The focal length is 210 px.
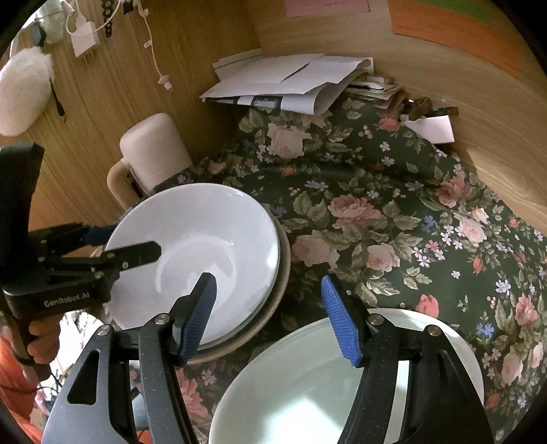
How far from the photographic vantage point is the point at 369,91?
170mm

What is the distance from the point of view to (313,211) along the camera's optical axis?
22.8cm

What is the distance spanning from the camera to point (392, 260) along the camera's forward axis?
171 mm

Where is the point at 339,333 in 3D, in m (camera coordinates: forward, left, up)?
(0.084, -0.033, -0.049)

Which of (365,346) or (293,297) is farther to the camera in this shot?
(293,297)

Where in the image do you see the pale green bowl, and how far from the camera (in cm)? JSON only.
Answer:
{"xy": [291, 392], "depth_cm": 11.1}

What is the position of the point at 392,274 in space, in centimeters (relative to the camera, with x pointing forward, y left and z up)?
(16.3, -11.2, -4.3)

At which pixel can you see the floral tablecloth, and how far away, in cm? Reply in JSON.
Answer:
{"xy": [376, 212], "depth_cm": 20.8}

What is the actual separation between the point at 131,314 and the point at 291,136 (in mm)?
239

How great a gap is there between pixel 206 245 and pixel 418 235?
0.209 meters

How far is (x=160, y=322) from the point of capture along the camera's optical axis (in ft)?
0.216

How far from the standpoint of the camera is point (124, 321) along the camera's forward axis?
105 millimetres

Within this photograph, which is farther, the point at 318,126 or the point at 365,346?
the point at 318,126

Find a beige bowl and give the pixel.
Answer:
[283,272]

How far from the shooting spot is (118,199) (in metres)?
0.222

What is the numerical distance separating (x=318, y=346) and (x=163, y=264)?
0.463 feet

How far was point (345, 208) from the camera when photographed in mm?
220

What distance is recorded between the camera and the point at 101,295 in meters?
0.087

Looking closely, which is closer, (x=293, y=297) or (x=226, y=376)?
(x=226, y=376)

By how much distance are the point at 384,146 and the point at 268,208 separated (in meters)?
0.150
